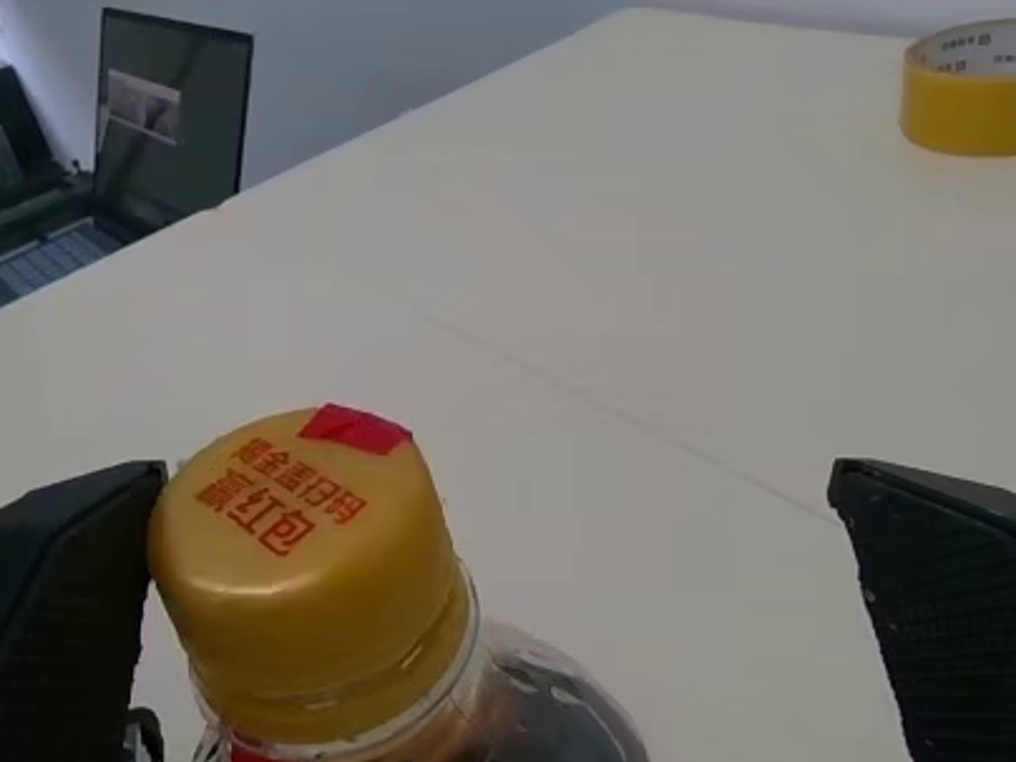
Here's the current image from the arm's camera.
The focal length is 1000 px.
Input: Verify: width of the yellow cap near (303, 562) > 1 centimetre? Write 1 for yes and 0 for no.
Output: 1
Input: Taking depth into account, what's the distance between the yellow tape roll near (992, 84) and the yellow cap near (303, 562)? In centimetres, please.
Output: About 51.1 centimetres apart.
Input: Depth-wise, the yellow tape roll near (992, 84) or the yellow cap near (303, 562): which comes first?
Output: It looks like the yellow cap is nearer.
